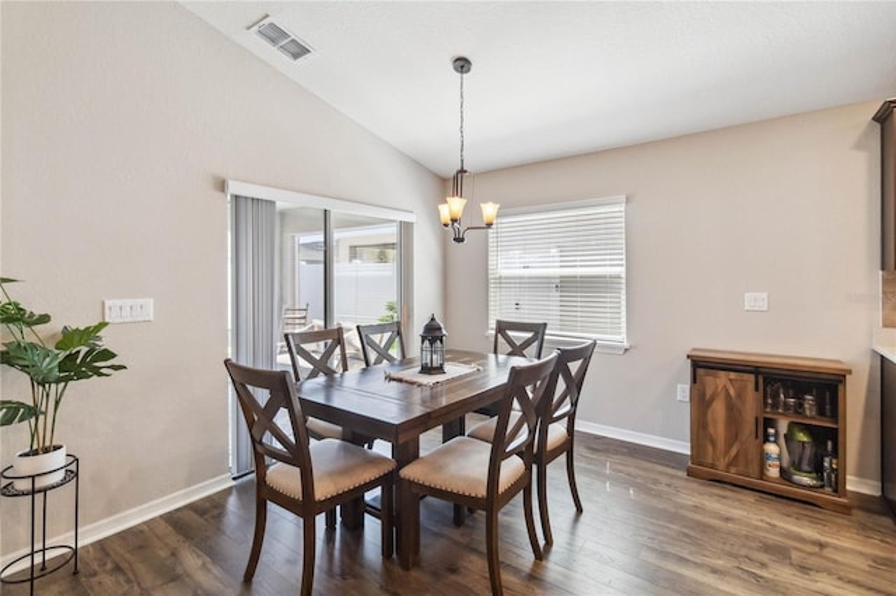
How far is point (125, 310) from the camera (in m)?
2.435
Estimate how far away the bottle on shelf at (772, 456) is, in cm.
276.4
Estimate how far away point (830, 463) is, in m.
2.635
